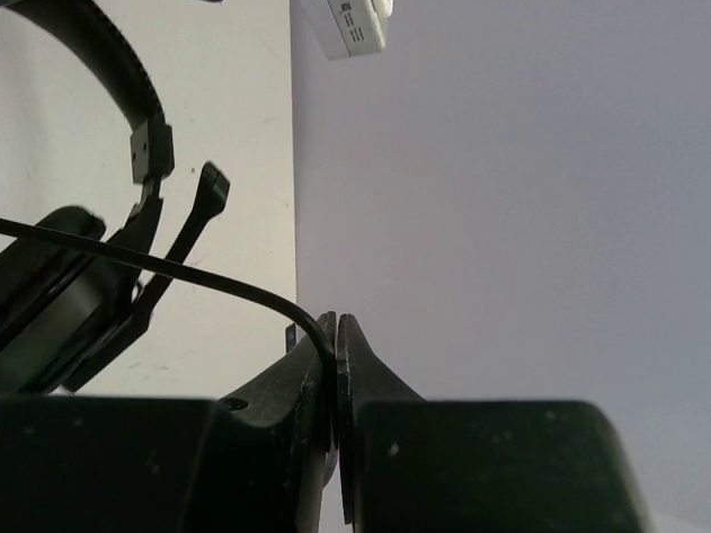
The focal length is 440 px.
Can you tell how far the white bracket at column 349, row 25 is from the camera?
A. 32.2 centimetres B. 15.2 centimetres C. 7.2 centimetres D. 3.4 centimetres
B
How far apart are point column 432, row 237 and the white bracket at column 349, row 25 in real space, point to point?
A. 108.8 centimetres B. 51.4 centimetres C. 230.2 centimetres
B
In this picture, how far from the camera is point column 432, row 237?
A. 65.2 centimetres B. 31.0 centimetres
A
What depth would a depth sensor at the camera report for point column 236, row 330?
A. 62.7 centimetres B. 120.5 centimetres
A
